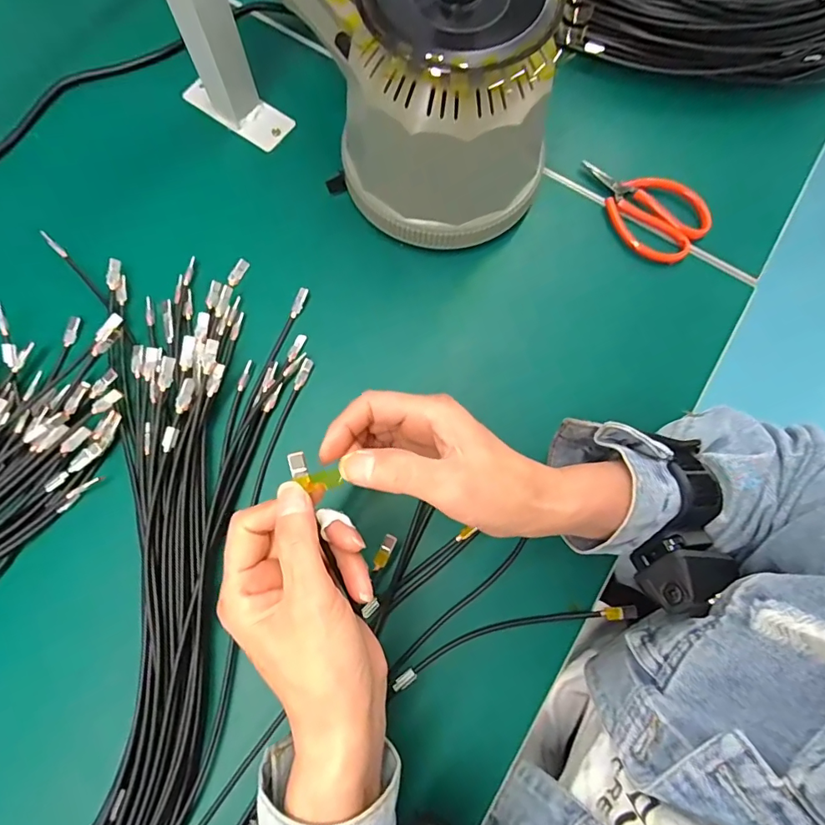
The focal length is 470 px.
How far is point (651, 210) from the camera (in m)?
0.383
